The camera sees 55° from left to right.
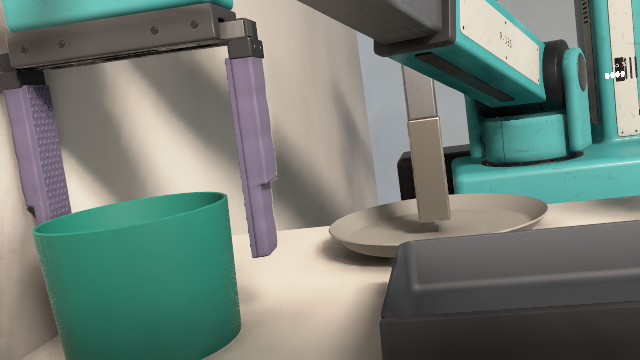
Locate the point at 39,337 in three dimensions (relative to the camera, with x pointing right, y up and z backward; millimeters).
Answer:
(-179, -100, -389)

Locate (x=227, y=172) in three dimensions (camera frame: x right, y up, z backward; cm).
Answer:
(-11.4, 0.9, -75.1)

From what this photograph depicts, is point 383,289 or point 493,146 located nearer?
point 383,289

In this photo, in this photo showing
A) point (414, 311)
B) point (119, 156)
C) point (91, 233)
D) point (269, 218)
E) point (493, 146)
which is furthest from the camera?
point (493, 146)

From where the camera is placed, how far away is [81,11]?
34.9 centimetres

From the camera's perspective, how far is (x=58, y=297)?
0.321 meters

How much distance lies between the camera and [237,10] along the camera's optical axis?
86.3 cm

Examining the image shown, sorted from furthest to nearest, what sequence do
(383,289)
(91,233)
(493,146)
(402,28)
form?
(493,146), (402,28), (383,289), (91,233)

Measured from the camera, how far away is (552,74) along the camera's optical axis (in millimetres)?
920

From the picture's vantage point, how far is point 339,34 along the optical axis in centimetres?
177.3

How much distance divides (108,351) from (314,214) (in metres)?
0.883

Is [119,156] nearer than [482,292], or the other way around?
[482,292]

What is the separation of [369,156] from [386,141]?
89.4 cm

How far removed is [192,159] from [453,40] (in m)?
0.308

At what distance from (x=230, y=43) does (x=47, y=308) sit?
212mm

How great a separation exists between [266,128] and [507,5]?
106.72 inches

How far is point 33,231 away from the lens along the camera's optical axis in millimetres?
330

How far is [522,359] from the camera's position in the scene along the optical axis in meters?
0.240

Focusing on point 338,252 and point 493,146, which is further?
point 493,146

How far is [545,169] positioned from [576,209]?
1.287 feet

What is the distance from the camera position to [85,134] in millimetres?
464

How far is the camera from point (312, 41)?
136.8 centimetres

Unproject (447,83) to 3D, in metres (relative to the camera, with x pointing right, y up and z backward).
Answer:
(0.176, 0.133, -0.839)
